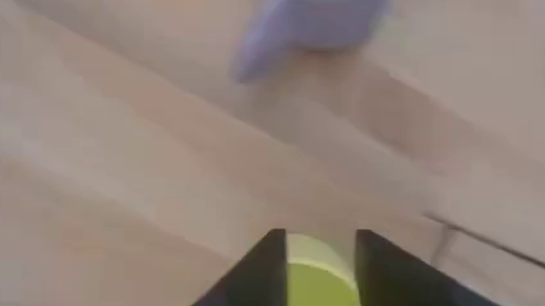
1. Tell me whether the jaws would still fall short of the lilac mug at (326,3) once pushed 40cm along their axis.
No.
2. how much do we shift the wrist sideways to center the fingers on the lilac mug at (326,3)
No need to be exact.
1cm right.
